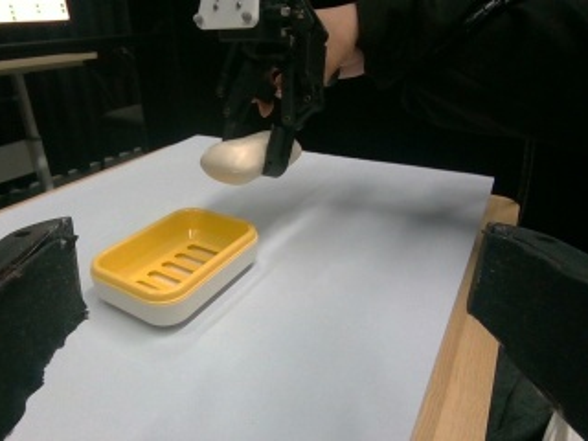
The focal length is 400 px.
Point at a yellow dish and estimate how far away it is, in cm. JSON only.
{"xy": [175, 263], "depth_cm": 36.0}
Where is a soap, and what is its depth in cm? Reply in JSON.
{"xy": [239, 160], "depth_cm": 30.8}
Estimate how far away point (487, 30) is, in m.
0.332
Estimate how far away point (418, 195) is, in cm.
49.4
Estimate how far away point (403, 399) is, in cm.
23.4
